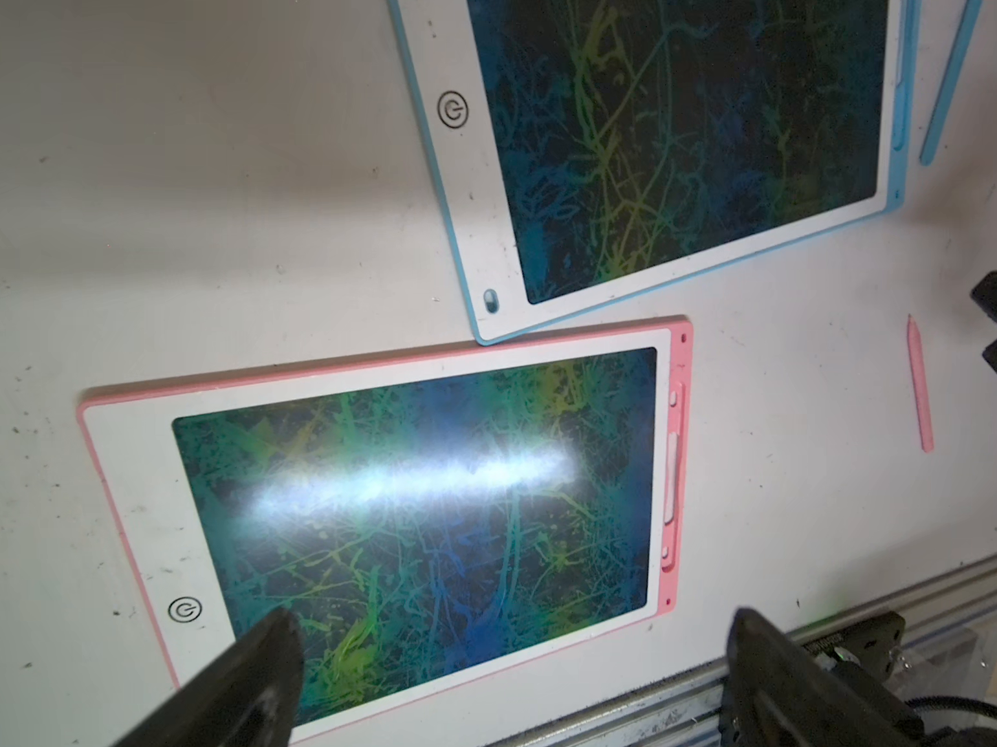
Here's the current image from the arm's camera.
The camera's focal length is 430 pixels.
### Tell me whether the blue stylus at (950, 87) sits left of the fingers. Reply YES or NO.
NO.

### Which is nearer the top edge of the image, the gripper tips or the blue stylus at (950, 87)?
The blue stylus at (950, 87) is nearer the top of the image than the gripper tips.

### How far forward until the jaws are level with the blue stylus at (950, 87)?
It's 25.9 centimetres.

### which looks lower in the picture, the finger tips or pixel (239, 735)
In the picture, pixel (239, 735) appears lower than the finger tips.

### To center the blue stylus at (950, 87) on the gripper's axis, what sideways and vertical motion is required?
Go 27.4 centimetres to the right and 12.3 centimetres up.

